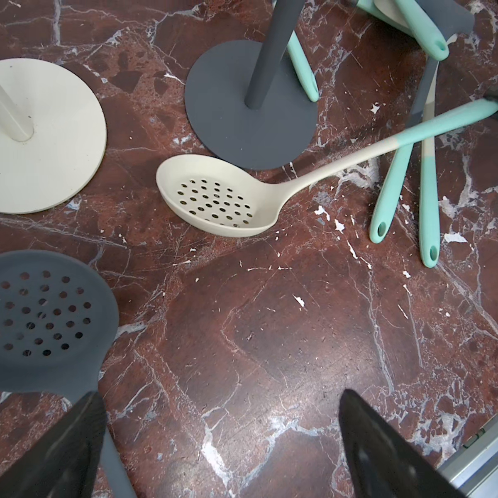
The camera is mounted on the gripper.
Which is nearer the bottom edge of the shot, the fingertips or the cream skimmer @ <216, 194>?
The fingertips.
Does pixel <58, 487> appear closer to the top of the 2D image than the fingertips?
No.
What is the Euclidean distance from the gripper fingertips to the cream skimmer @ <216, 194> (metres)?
Roughly 0.170 m.
